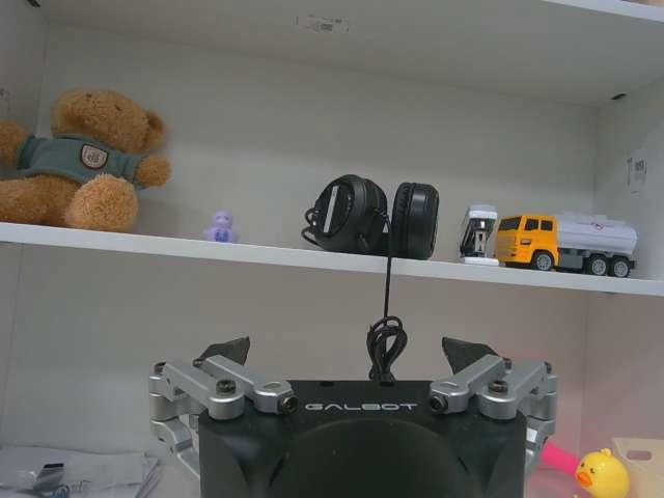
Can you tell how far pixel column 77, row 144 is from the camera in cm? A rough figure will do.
52 centimeters
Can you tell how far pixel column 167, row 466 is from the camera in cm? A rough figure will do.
62 centimeters
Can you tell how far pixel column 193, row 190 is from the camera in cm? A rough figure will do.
65 centimeters
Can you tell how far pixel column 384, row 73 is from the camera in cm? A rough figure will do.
69 centimeters
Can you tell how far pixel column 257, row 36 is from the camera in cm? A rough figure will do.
61 centimeters
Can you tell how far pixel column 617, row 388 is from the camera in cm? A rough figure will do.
66 centimeters
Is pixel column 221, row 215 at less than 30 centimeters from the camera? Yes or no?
no
